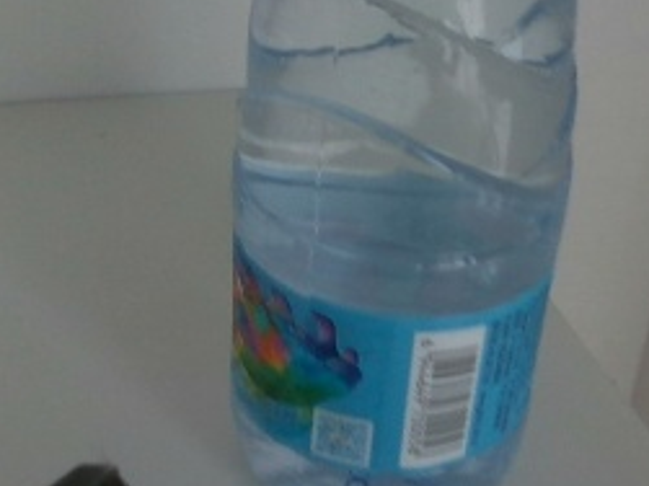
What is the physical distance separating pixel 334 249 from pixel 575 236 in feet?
0.966

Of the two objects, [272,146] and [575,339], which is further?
[575,339]

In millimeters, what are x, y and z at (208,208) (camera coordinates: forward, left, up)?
(352, 34, 10)

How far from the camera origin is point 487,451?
0.765 ft

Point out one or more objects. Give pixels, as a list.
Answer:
- bottle [394, 210]

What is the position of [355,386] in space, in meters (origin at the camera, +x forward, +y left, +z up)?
(0.217, -0.006, -0.027)

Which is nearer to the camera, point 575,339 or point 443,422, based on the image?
point 443,422

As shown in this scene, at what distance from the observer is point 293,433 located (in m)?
0.230

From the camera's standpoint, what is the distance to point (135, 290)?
12.44 inches

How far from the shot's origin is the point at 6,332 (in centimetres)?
29.8

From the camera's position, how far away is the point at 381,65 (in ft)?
0.629

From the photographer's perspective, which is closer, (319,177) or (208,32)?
(319,177)

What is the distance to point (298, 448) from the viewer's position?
23.2 centimetres

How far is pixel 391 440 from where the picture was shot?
0.222 m

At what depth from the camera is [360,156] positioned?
0.199 meters

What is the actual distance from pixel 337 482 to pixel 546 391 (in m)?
0.084

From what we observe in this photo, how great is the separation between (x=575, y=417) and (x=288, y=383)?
0.095m

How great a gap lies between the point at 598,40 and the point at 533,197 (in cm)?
24.1
